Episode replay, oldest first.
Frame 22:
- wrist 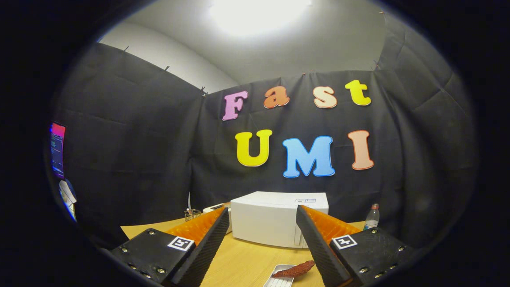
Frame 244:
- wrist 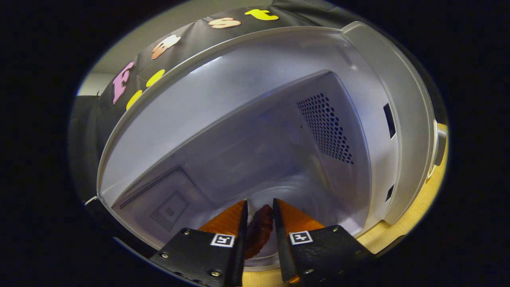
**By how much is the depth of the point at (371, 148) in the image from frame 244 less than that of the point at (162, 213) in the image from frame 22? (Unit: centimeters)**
79.5

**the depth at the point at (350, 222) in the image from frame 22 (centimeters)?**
61.7

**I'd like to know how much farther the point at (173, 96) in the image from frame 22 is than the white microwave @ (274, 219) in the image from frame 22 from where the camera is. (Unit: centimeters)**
69.2

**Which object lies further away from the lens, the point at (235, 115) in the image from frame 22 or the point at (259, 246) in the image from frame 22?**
point at (235, 115) in the image from frame 22

